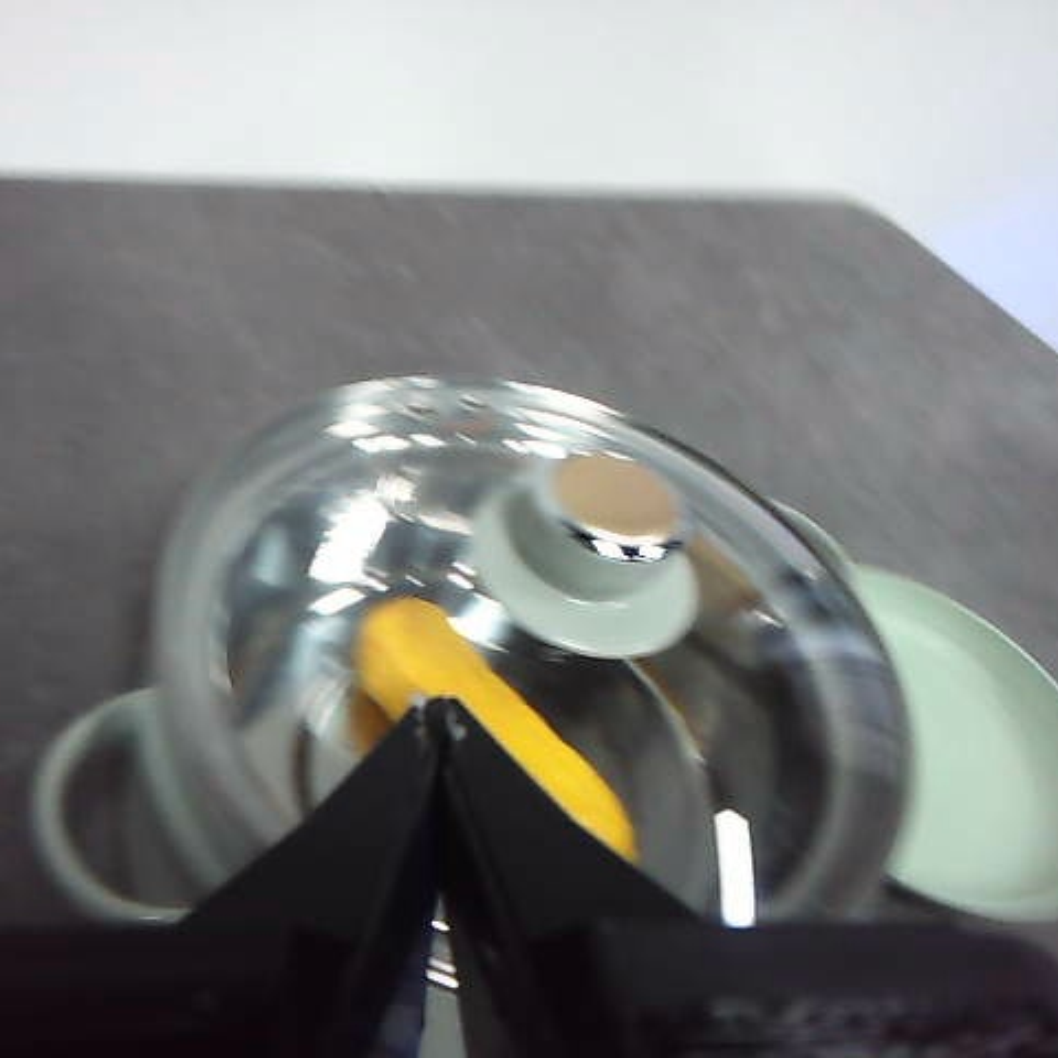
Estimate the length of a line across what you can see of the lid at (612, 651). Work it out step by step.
Actual span ≈ 23.9 cm
Endpoints: (160, 597), (893, 685)
Apparent span = sqrt((893 - 160)^2 + (685 - 597)^2) = 738 px
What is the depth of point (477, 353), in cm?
66.9
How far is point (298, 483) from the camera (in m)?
0.352
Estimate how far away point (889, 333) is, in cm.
83.6
